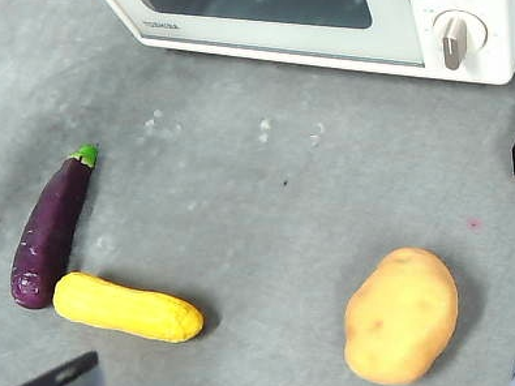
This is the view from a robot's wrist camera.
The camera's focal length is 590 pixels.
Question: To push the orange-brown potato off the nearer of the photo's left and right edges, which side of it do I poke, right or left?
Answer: left

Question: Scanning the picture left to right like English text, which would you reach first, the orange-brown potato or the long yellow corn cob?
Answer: the long yellow corn cob

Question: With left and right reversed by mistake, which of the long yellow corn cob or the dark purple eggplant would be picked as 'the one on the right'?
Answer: the dark purple eggplant

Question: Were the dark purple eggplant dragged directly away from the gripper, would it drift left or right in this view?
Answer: left

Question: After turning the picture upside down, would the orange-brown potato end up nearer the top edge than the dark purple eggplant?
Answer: yes

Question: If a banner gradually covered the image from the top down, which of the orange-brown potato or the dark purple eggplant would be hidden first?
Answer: the dark purple eggplant

